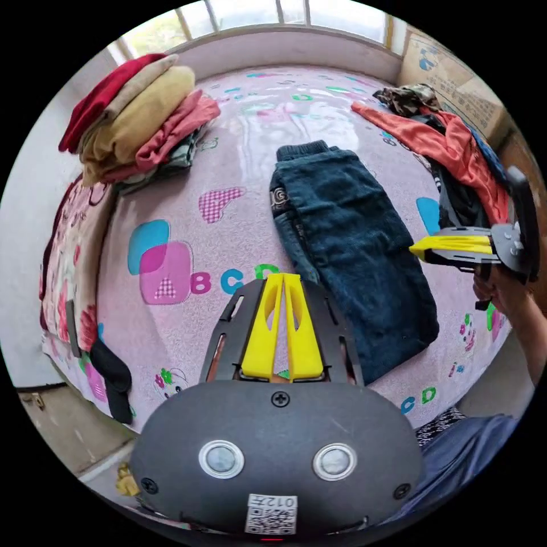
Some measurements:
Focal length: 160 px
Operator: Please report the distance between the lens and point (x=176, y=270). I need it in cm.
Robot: It's about 33.8 cm away.
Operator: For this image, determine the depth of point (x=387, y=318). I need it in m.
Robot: Estimated at 0.262 m.
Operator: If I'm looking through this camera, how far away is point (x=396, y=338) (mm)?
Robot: It's roughly 258 mm from the lens.
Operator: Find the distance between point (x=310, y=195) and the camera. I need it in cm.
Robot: It's roughly 29.2 cm from the lens.
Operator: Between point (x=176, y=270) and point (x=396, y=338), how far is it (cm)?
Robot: They're about 50.9 cm apart.
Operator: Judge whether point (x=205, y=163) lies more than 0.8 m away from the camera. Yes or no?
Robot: no
